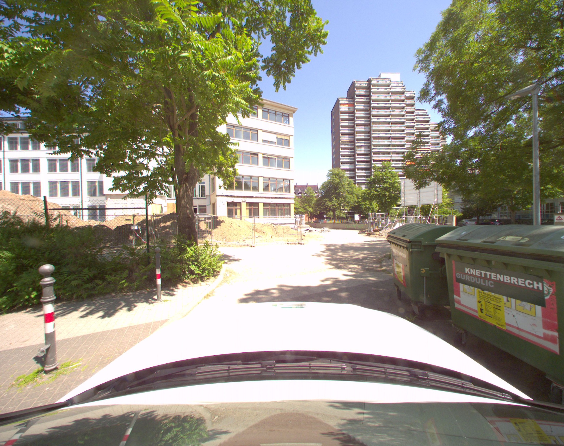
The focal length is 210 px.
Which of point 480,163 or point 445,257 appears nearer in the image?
point 445,257

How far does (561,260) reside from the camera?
1.61 metres

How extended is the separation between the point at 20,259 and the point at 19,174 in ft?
175

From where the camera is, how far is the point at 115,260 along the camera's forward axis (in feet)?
16.8

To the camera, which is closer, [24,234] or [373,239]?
[24,234]

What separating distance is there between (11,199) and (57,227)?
20.7 meters

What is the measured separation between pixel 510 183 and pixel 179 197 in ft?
59.2

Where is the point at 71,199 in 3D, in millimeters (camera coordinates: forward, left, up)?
(36530, 37131, 3847)

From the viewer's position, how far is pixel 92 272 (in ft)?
15.1

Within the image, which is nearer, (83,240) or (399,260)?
(399,260)

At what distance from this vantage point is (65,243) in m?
4.60

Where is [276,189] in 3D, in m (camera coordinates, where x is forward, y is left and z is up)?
(35.93, 1.60, 5.47)

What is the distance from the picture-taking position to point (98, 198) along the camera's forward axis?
1439 inches

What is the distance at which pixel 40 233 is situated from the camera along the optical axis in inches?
186

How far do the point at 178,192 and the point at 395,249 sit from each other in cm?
581

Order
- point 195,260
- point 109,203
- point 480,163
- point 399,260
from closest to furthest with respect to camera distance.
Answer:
point 399,260
point 195,260
point 480,163
point 109,203

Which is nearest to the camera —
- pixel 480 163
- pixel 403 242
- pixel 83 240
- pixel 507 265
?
pixel 507 265

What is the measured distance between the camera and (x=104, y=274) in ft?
16.4

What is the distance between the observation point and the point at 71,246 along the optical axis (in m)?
4.44

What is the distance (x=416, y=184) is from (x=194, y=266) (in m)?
10.3

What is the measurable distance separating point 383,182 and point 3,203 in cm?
4280

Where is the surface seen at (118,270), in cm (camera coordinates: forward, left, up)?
(526, 418, -120)

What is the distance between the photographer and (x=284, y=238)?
1934 centimetres
